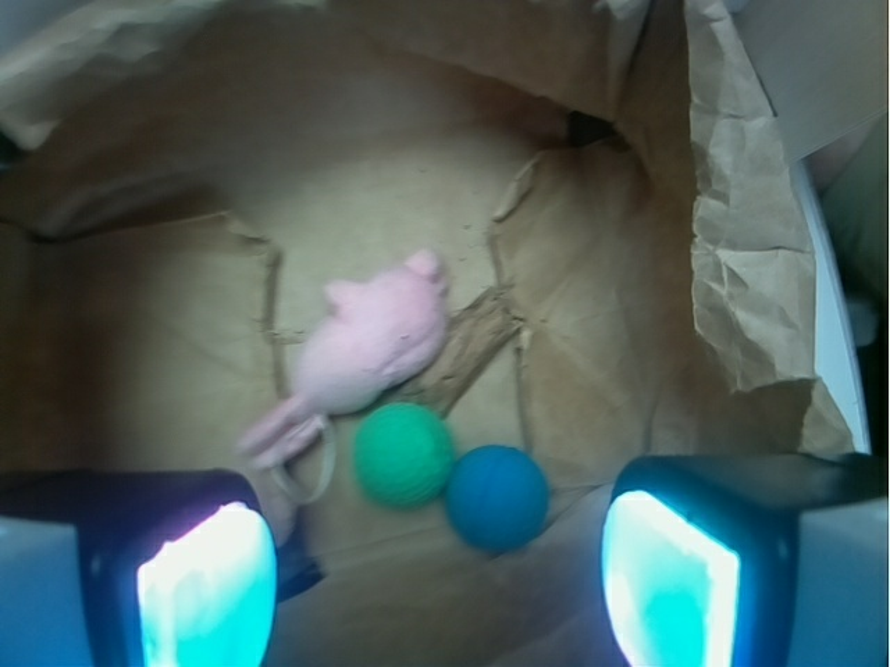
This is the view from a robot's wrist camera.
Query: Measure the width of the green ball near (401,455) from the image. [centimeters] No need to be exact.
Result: approx. 4cm
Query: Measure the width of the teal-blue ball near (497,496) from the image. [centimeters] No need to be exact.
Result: approx. 4cm
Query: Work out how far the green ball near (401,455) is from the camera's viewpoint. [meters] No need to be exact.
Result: approx. 0.17m
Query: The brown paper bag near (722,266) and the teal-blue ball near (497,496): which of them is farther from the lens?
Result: the teal-blue ball
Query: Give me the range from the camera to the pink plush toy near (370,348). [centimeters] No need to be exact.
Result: approx. 16cm
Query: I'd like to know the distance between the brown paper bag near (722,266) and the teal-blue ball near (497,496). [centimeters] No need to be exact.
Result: approx. 10cm
